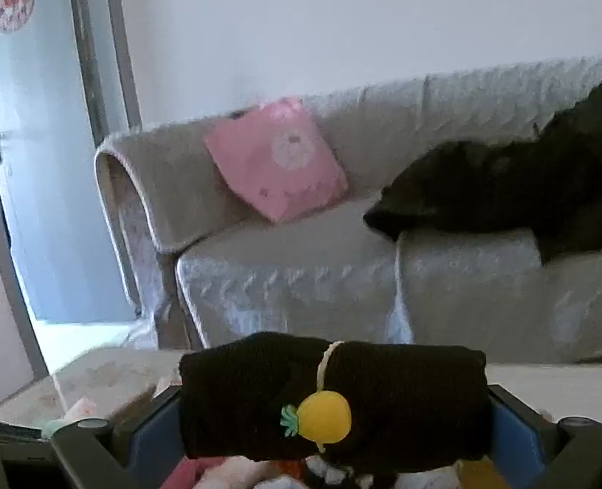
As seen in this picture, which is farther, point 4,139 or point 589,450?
point 4,139

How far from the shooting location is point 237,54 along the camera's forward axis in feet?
6.303

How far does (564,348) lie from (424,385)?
1.039 m

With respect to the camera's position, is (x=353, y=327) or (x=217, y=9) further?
(x=217, y=9)

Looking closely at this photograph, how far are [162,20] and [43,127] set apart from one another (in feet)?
2.395

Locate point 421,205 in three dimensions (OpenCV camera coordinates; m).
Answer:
(0.258, -0.085, 1.158)

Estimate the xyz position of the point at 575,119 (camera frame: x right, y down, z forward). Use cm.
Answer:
(63.5, -29.8, 113.9)

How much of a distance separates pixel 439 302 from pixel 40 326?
2167 millimetres

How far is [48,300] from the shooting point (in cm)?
250.5

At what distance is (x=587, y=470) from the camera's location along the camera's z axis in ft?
0.233

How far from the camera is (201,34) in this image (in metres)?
1.951

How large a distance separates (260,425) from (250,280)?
120.1 centimetres

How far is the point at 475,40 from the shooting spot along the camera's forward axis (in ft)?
5.158

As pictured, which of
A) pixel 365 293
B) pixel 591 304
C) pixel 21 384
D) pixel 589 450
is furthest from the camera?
pixel 21 384

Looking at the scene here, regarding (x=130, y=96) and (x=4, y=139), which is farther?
(x=4, y=139)

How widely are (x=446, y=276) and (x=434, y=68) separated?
862mm

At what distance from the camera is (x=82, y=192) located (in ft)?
7.318

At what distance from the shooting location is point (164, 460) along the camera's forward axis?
0.107 meters

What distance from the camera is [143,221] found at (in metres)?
1.449

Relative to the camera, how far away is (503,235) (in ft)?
3.553

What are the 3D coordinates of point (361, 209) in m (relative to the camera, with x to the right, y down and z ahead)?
(0.162, -0.095, 1.480)

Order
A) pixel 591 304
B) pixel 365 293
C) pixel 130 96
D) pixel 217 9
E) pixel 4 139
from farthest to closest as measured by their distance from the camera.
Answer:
pixel 4 139 > pixel 130 96 > pixel 217 9 > pixel 365 293 > pixel 591 304

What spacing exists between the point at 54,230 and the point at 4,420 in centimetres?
200.1
